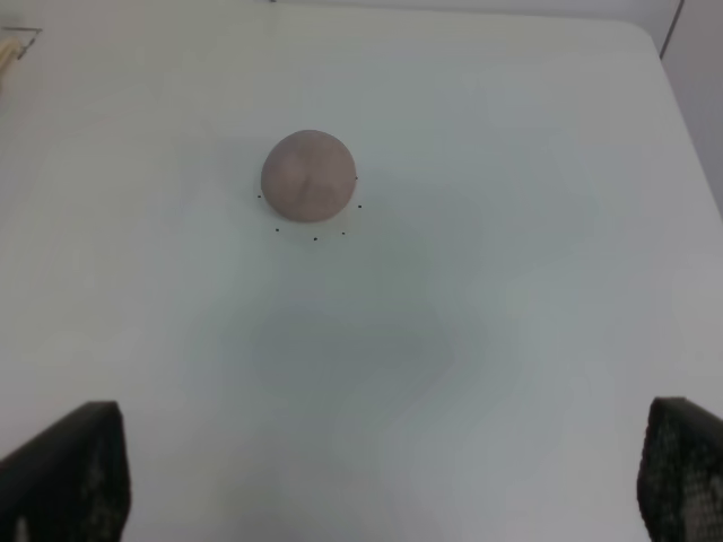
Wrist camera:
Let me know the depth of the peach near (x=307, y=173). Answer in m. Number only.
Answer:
0.463
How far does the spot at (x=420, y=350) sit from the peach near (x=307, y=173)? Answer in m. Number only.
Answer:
0.142
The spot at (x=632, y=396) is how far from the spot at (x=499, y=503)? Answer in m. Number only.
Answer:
0.108
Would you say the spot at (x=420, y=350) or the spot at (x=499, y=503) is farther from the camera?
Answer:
spot at (x=420, y=350)
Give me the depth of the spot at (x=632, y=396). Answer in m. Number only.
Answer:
0.409
